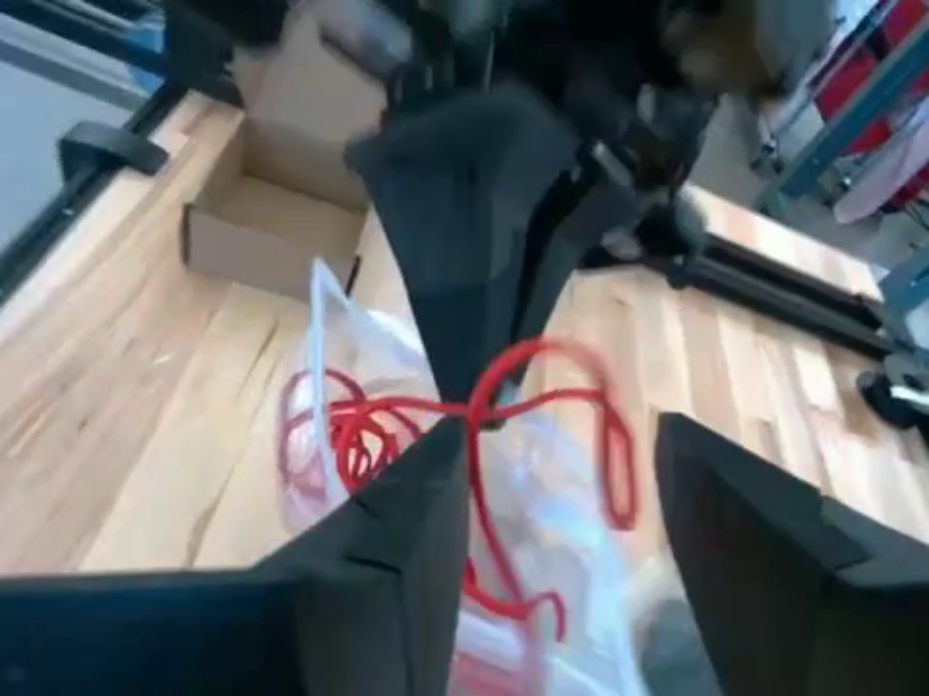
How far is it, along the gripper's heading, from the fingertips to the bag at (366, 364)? About 27.7 cm, forward only.
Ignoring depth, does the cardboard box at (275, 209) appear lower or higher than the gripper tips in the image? The cardboard box at (275, 209) is higher in the image.
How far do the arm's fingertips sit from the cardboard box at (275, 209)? Close to 40.4 cm.
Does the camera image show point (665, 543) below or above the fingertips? Point (665, 543) appears below the fingertips in the camera image.
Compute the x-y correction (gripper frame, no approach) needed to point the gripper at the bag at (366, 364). Move the gripper 10.3 cm to the left and 9.7 cm down.
